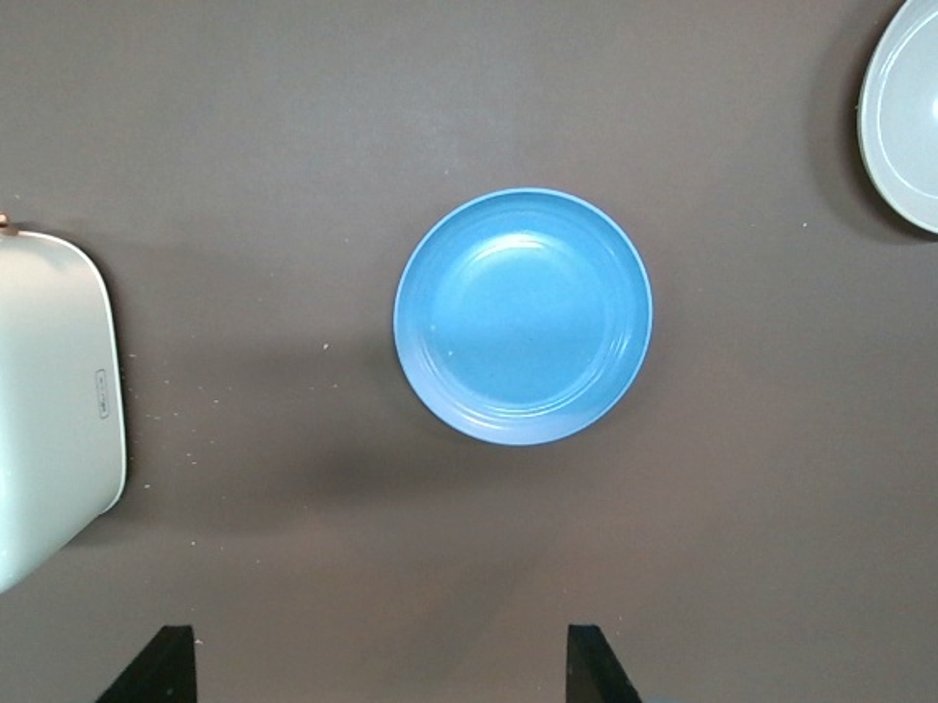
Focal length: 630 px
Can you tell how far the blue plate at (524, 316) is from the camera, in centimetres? The depth is 49.9 centimetres.
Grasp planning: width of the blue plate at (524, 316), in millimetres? Roughly 199 millimetres.
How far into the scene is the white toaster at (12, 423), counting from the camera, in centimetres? 36.9 centimetres or so.
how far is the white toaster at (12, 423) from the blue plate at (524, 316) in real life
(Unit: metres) roughly 0.357 metres
